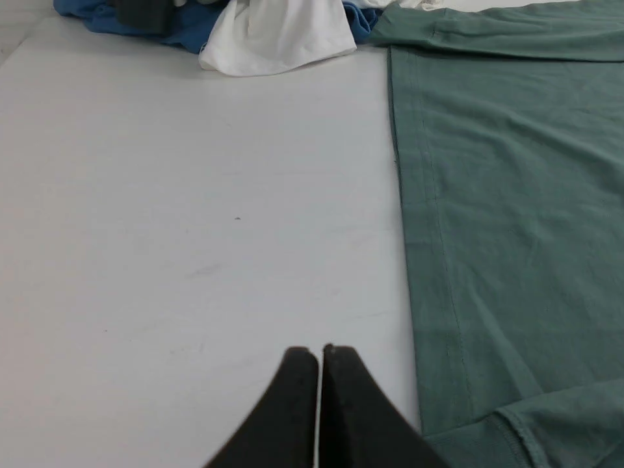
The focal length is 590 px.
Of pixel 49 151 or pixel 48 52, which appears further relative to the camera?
pixel 48 52

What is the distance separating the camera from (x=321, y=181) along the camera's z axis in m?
0.40

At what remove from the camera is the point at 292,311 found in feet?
1.01

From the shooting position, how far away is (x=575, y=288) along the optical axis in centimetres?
30.2

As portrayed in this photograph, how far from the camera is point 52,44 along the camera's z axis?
62.8 cm

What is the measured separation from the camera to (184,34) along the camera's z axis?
57.7 cm

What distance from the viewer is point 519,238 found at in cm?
33.4

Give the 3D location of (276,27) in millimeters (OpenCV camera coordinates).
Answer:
(-32, -189, 540)

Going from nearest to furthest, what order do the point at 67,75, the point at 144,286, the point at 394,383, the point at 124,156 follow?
the point at 394,383 → the point at 144,286 → the point at 124,156 → the point at 67,75

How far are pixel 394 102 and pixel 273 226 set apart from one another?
0.570 feet

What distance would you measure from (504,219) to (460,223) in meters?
0.03

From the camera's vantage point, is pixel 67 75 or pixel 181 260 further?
pixel 67 75

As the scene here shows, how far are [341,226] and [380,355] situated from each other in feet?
0.33

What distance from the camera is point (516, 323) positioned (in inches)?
11.33

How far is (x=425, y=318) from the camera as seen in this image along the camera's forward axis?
0.29 m

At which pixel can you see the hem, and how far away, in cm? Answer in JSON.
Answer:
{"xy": [416, 194], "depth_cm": 37.5}

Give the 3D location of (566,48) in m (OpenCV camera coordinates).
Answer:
(0.226, -0.165, 0.527)

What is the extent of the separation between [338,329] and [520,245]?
117mm
